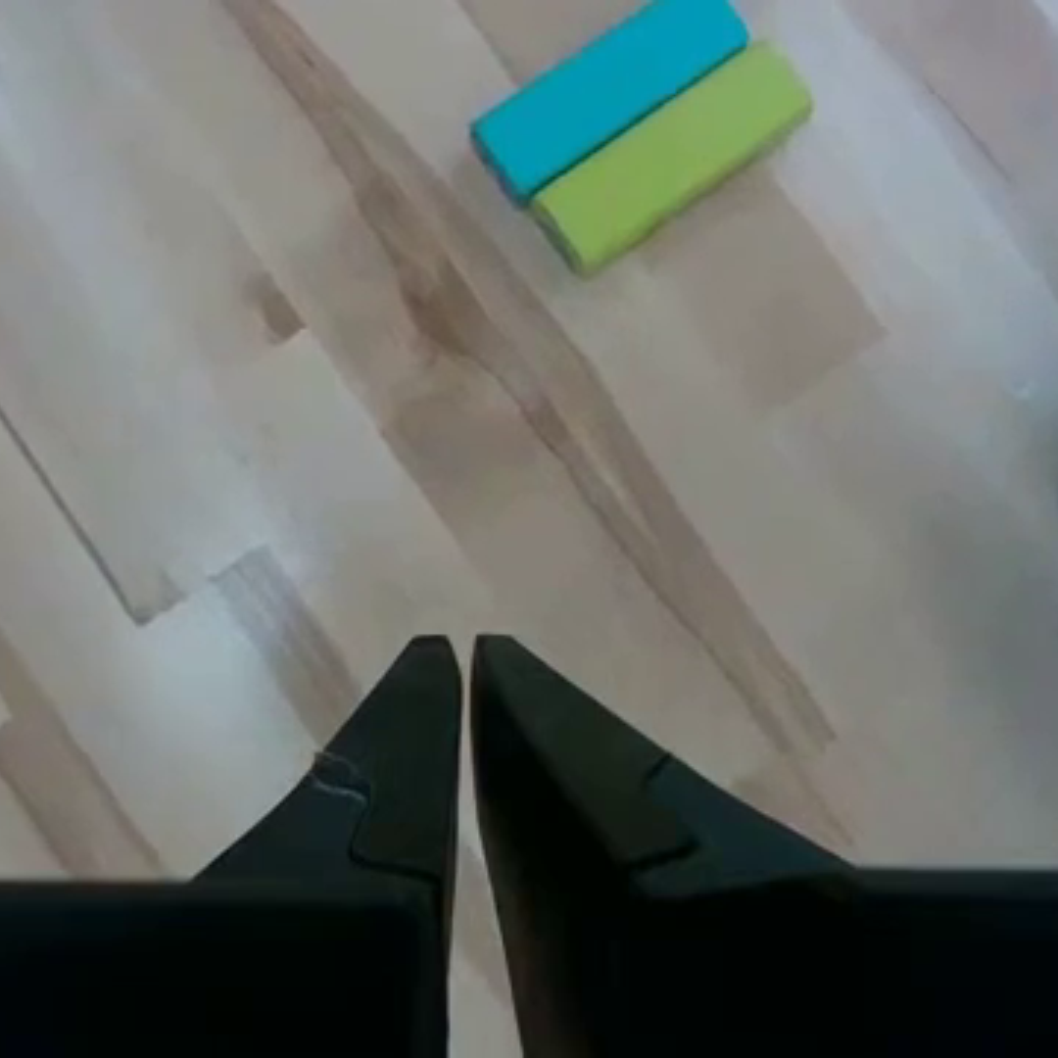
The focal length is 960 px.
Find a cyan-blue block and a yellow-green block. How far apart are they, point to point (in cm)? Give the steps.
Cyan-blue block: at (624, 74), depth ≈ 25.6 cm
Yellow-green block: at (683, 148), depth ≈ 25.4 cm
Offset across the image ≈ 2.6 cm
Depth offset = 25.6 − 25.4 = 0.2 cm
Total distance = √(offset across the image² + depth offset²) = √(2.6² + 0.2²) = 2.6 cm
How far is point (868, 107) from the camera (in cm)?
26.6
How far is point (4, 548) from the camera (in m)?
0.273
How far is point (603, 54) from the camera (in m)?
0.256
